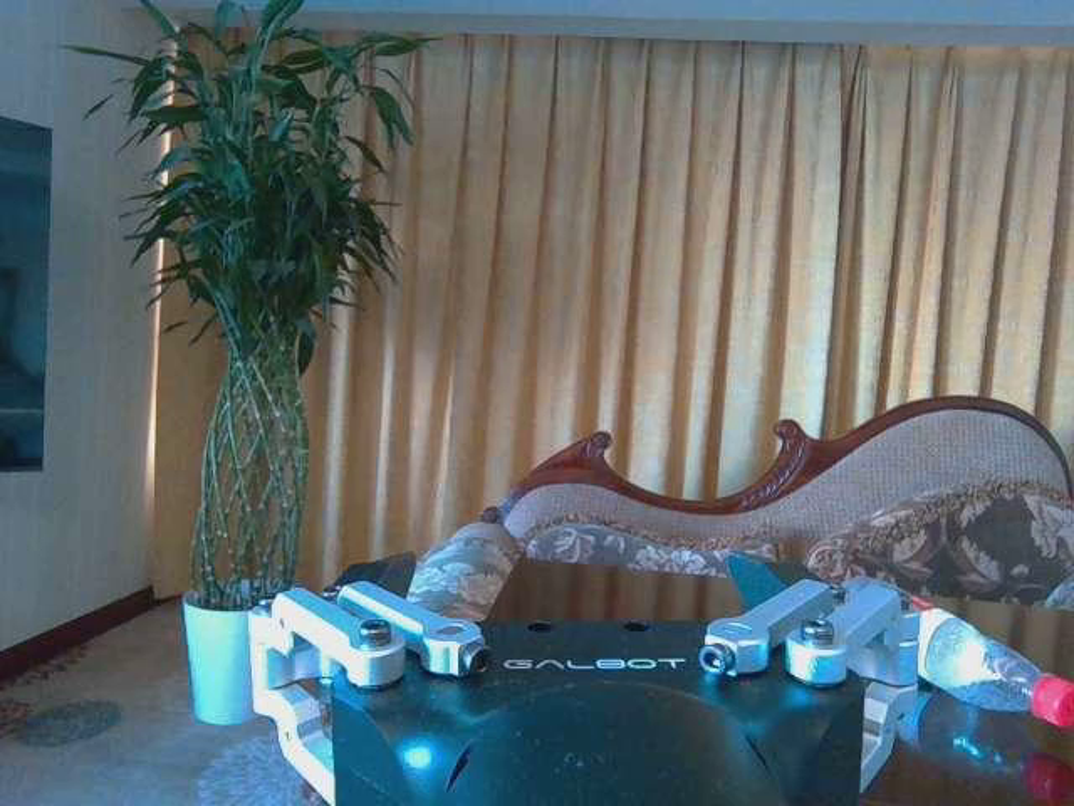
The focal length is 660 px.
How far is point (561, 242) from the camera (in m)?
2.54
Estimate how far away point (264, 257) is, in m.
1.84
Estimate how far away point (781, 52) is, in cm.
244.2
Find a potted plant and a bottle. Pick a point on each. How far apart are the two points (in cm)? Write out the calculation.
Potted plant: pixel (262, 210), depth ~ 181.8 cm
Bottle: pixel (967, 664), depth ~ 52.5 cm
Difference across the image ~ 134.2 cm
Depth difference = 181.8 - 52.5 = 129.3 cm
Straight-line distance = sqrt(difference across the image**2 + depth difference**2) = sqrt(134.2**2 + 129.3**2) = 186.4 cm
